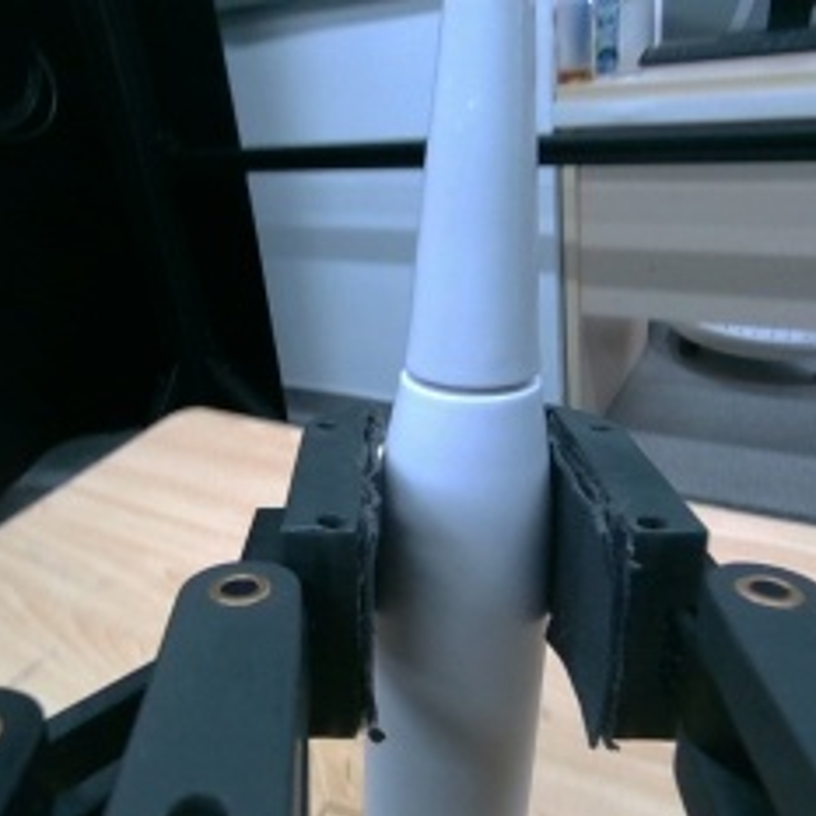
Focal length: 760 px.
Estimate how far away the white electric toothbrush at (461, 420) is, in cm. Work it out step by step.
Physical span ≈ 1.8 cm
Opposite edges: (394, 417), (544, 425)
Span in the image = sqrt((544 - 394)^2 + (425 - 417)^2) = 150 px
Distance from the camera = focal length * physical span / span in the image = 760 * 1.8 / 150 = 9.1 cm
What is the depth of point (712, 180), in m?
1.209
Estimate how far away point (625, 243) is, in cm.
132.9
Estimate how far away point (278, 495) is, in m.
0.538
